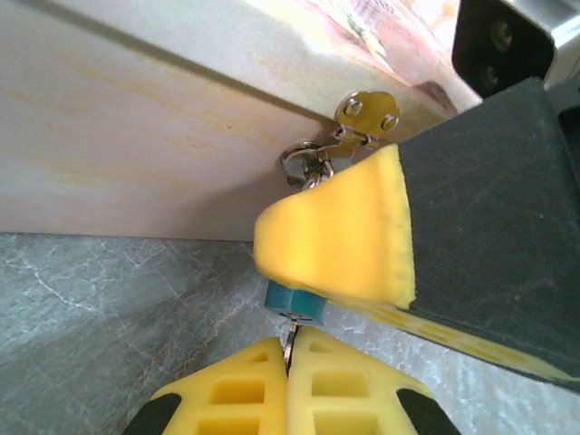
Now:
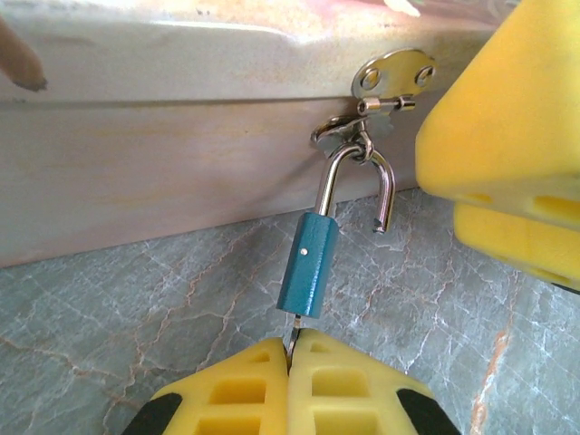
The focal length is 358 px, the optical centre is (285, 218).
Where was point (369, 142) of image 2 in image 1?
moved
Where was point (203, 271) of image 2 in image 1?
[188, 360]
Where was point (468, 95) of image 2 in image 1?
moved
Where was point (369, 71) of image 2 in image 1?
moved
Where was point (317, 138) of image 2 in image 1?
moved
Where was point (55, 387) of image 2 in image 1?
out of view
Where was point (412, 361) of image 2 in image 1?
out of view
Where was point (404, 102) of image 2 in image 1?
moved
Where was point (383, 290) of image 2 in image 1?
hidden
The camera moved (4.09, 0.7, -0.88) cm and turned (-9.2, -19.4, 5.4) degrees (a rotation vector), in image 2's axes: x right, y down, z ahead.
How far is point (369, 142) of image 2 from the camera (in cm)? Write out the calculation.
Match in image 1: it moved, so can't triangulate
Depth by eye ~ 8.9 cm
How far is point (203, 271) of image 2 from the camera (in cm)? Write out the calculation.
Match in image 1: (188, 360)
Lens distortion: small
With the camera's turn undone = (188, 360) rotated by (9.2, 19.4, -5.4) degrees = (323, 296)
Shift in x = 323 - 203 = 120 px
Pixels from centre = 323 - 285 = 38 px
Depth = (focal length * move right - pixels from centre * move ahead) / shift = (358 * 4.09 - 38 * (-0.88)) / 120 = (1464.22 - (-33.44)) / 120 = 1497.66 / 120 = 12.5 cm
